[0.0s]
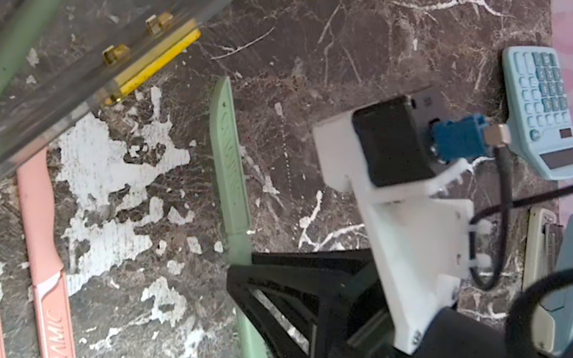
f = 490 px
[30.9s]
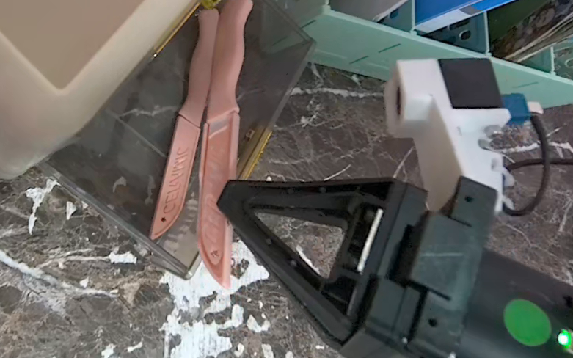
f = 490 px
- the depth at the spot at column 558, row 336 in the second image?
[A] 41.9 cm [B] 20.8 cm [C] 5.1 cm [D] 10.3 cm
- [B]
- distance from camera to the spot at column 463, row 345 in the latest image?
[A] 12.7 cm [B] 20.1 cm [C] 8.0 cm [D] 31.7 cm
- [B]
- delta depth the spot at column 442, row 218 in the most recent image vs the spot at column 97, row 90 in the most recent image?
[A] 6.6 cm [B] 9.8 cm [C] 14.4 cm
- [B]
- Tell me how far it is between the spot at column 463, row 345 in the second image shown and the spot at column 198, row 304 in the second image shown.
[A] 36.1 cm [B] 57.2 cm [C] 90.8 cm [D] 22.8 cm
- [D]
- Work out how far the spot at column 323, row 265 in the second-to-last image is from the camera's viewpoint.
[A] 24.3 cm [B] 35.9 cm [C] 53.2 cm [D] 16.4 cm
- [A]
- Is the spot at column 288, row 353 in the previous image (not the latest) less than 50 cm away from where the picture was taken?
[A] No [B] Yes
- [B]
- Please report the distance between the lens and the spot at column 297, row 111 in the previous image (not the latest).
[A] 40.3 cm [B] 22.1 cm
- [A]
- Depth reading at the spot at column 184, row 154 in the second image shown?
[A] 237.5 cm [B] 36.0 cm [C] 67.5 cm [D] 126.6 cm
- [B]
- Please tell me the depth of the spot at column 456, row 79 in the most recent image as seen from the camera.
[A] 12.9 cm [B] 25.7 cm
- [B]
